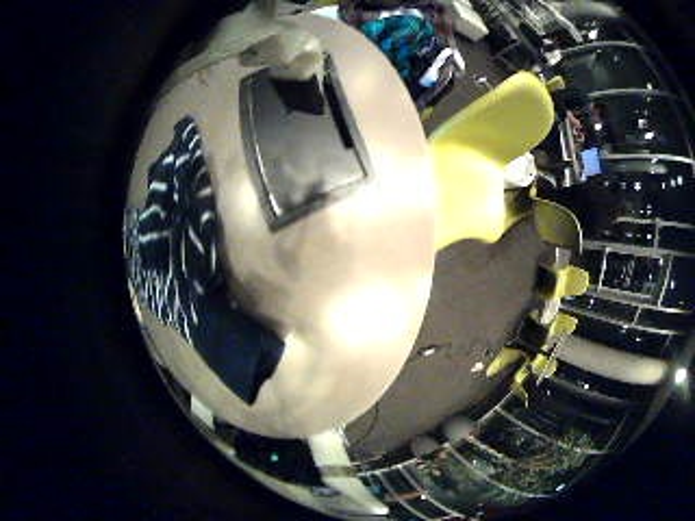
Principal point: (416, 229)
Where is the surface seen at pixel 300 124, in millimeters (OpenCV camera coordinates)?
(-132, -119, 139)

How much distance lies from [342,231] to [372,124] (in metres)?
0.14

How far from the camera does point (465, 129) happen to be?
490 millimetres

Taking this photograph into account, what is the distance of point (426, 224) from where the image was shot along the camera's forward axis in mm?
231

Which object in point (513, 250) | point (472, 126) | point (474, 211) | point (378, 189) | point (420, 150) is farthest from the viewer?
point (513, 250)

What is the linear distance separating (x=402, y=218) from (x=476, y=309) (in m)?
1.60

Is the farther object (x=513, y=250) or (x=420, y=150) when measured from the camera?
(x=513, y=250)

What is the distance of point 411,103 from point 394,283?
26.3cm

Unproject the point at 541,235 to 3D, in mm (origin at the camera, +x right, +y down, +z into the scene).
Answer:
(966, 47, 1068)

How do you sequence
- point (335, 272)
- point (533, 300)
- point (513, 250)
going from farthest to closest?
point (533, 300), point (513, 250), point (335, 272)

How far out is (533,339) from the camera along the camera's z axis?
197.7 centimetres

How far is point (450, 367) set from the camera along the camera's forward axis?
1.37 metres

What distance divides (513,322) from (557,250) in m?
1.79

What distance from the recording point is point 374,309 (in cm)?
19.7

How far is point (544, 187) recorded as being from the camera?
109.3 centimetres

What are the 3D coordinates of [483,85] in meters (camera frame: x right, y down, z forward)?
(0.598, -1.297, 1.093)

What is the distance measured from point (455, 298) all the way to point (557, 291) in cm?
173.8

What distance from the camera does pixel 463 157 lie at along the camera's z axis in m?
0.66

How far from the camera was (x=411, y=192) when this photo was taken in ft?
0.71

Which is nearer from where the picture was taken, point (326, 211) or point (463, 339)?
point (326, 211)

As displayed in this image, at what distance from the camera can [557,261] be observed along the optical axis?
8.451 feet

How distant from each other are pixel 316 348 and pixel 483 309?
1.71m

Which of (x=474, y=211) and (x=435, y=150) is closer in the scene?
(x=435, y=150)
